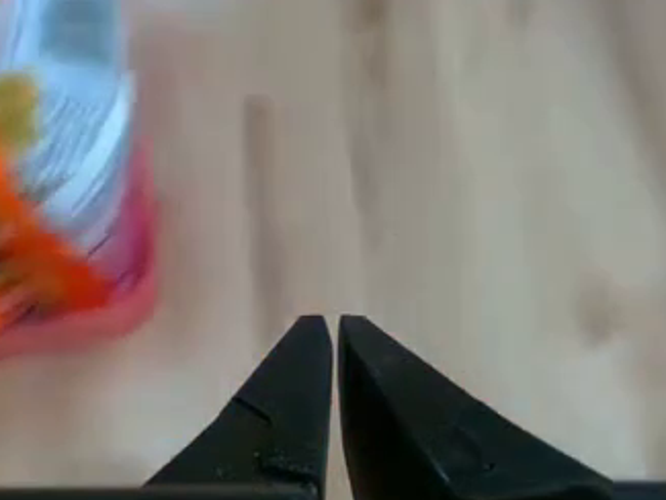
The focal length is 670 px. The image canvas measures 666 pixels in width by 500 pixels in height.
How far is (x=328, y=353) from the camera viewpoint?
90 millimetres

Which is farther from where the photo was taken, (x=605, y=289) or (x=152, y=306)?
(x=605, y=289)

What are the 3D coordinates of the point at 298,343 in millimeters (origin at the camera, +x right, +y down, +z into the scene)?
(-5, 13, 92)

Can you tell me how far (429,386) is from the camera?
3.13 inches

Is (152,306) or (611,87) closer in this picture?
(152,306)

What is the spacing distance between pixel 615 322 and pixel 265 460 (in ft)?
0.737

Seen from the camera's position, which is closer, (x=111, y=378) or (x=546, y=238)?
(x=111, y=378)

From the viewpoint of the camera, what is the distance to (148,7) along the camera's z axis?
10.89 inches

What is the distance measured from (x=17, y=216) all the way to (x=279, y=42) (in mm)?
157

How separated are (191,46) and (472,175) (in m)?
0.127

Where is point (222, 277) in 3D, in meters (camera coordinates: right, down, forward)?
(-0.041, 0.010, 0.245)

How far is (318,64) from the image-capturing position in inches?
10.91

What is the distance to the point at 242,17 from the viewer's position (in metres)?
0.280

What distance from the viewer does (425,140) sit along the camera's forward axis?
0.891 ft

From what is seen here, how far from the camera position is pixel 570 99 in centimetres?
28.5

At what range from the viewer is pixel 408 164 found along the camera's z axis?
0.267 m

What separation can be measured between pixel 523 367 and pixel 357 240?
7.6 centimetres

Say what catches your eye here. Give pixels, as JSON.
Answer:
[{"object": "bin", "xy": [134, 283]}]
